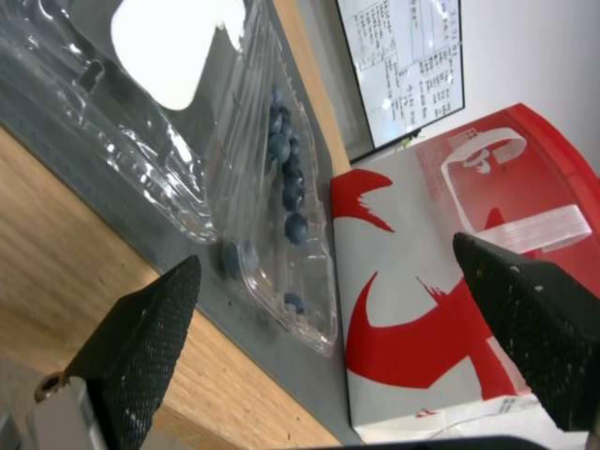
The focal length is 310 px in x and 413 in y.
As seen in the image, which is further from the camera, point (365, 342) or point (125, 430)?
point (365, 342)

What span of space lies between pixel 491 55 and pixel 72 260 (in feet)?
10.573

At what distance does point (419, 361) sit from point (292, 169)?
0.653ft

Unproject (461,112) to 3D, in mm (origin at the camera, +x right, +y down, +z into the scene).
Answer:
(1536, -810, 2867)

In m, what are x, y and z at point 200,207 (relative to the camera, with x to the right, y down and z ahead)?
(-0.048, -0.007, 0.148)

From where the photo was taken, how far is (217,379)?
0.430 ft

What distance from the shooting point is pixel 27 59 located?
0.087 m

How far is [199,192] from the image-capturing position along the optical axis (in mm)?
151

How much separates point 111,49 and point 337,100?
2.996m

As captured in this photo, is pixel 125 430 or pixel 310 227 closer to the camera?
pixel 125 430

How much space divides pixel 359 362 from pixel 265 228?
0.196m

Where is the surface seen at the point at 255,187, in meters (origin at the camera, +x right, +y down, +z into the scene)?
(-0.031, -0.021, 0.215)

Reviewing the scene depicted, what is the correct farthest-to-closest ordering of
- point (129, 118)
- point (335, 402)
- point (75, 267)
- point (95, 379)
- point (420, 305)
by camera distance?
point (420, 305)
point (335, 402)
point (129, 118)
point (75, 267)
point (95, 379)

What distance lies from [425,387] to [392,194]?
7.98 inches

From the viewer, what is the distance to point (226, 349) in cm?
14.1

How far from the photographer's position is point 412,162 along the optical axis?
1.482ft

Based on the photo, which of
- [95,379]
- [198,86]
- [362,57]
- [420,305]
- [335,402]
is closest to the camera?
[95,379]

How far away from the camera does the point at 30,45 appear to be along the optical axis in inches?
3.49

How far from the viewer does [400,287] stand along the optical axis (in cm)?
35.9

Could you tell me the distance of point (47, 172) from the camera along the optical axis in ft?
0.281

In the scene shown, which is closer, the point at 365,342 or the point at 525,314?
the point at 525,314

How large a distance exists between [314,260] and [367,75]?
265.6 centimetres

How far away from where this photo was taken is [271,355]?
0.179 meters
